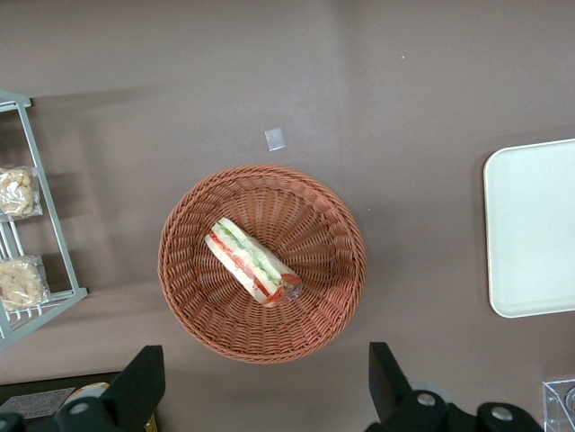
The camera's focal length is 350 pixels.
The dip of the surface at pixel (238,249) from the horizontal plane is 44 degrees.
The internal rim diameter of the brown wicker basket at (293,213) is 0.276 metres.
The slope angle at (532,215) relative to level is 0 degrees.
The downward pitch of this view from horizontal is 81 degrees.
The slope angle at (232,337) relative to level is 61 degrees.
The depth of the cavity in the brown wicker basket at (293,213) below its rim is 0.047 metres.
